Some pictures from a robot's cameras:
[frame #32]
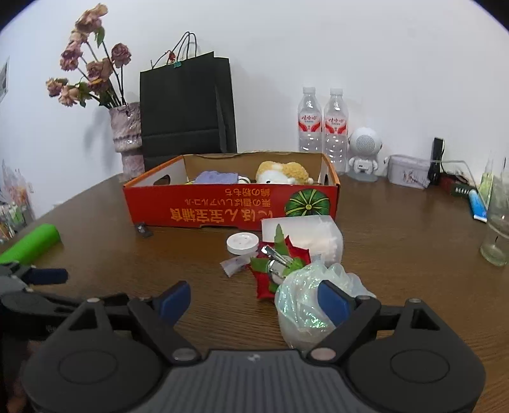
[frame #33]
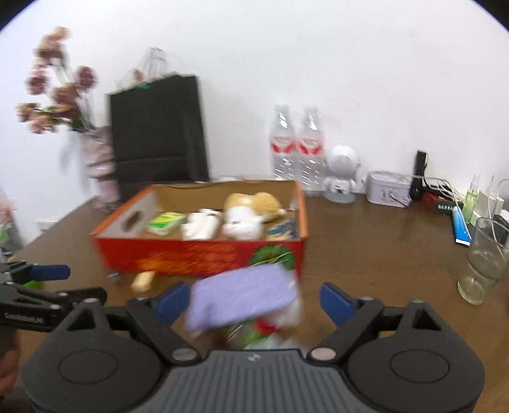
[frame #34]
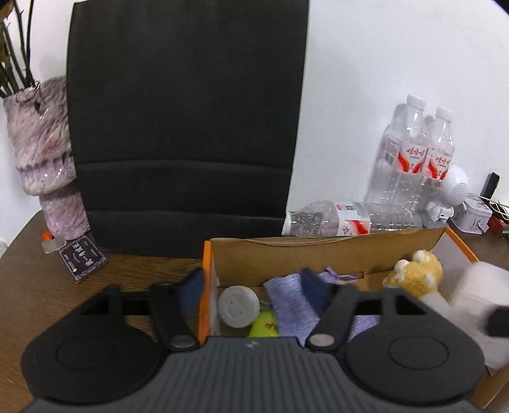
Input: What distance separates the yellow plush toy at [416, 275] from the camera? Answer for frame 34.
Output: 7.9 in
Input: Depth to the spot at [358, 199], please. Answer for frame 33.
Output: 21.3 in
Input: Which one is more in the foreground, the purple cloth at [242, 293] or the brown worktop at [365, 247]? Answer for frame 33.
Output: The purple cloth
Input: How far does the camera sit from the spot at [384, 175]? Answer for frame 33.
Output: 20.1 in
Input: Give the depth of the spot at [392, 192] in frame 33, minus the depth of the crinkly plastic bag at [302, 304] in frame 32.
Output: 14.1 in
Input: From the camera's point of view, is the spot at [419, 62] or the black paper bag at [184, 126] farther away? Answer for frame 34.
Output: The spot at [419, 62]
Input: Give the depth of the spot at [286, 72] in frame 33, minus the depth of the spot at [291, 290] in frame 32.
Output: 13.0 in
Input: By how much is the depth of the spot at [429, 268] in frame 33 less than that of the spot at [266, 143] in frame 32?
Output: 12.6 in
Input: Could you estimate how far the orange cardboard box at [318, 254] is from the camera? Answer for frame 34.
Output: 9.4 in
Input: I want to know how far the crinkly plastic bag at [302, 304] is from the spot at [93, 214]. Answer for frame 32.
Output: 19.4 in
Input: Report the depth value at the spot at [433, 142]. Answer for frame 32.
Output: 18.7 in
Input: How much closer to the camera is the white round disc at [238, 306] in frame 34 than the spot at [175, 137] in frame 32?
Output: 14.2 in
